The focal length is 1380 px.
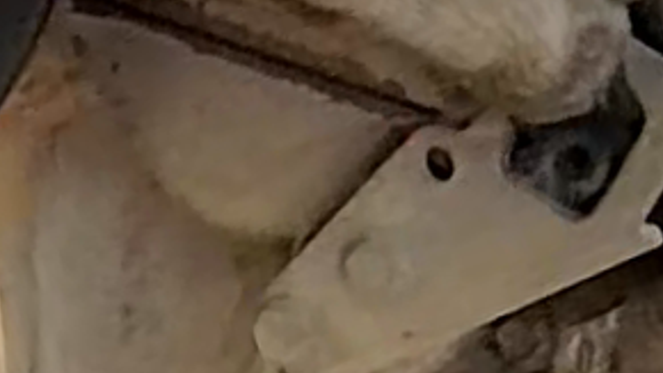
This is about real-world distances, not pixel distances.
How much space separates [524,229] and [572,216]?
0.01 m

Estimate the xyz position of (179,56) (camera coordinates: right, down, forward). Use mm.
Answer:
(-32, -28, 292)

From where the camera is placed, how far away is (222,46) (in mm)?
285

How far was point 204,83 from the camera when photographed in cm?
29.3

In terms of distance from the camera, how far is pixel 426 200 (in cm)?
26.2

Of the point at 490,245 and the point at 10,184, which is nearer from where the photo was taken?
the point at 490,245

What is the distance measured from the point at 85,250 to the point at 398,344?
132 mm

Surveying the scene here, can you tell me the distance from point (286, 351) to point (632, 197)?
79 mm

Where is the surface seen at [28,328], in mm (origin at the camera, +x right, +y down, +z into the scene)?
(-86, 41, 391)

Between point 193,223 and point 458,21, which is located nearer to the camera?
point 458,21

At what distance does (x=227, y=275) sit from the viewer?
14.13 inches

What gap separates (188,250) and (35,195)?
0.157 feet

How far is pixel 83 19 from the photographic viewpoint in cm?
30.1

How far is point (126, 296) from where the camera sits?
0.38 metres

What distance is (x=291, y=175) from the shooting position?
0.954 ft

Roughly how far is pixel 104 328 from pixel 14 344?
0.03 meters

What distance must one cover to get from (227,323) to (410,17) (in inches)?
7.56

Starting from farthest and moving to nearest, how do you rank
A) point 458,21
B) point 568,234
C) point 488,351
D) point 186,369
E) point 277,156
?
point 186,369, point 488,351, point 277,156, point 568,234, point 458,21

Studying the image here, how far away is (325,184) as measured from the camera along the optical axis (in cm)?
28.8

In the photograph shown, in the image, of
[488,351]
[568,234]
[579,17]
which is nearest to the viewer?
[579,17]

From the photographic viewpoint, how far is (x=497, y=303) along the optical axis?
0.27m

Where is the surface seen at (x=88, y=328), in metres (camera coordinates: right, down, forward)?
(-0.068, 0.040, 0.385)

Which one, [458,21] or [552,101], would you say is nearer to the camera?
[458,21]
